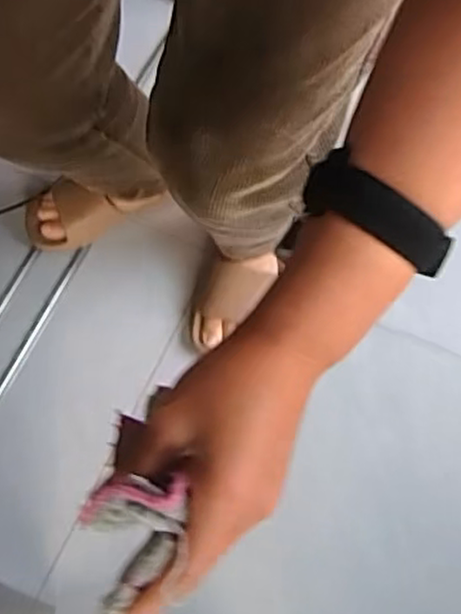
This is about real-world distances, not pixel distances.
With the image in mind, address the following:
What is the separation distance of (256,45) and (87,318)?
57.2cm

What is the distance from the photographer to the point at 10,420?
877 mm

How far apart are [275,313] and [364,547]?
0.63m

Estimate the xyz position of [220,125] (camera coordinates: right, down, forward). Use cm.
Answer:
(-0.7, -12.1, 45.3)

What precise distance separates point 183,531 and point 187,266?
0.68 m

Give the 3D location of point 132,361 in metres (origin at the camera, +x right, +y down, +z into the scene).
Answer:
(-0.131, 0.072, 0.911)

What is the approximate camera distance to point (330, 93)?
461mm

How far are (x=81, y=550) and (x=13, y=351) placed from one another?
10.65 inches

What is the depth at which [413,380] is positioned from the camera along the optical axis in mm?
921

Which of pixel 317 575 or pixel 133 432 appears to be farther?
pixel 317 575

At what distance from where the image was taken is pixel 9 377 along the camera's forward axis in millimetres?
897

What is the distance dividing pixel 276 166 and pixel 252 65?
0.08 m

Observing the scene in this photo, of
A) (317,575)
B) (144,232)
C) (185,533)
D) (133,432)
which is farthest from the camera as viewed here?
(144,232)

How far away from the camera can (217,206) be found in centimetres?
50.4

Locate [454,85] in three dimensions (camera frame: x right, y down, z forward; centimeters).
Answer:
(9.1, -9.1, 28.2)

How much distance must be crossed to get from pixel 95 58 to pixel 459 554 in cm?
70.9

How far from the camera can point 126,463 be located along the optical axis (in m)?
0.33

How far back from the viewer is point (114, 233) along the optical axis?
963 mm

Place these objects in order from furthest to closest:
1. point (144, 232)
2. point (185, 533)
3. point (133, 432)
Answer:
point (144, 232), point (133, 432), point (185, 533)

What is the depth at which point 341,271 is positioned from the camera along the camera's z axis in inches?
12.10

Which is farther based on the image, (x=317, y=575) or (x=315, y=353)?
(x=317, y=575)

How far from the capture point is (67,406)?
0.88 metres

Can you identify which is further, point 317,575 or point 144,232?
point 144,232
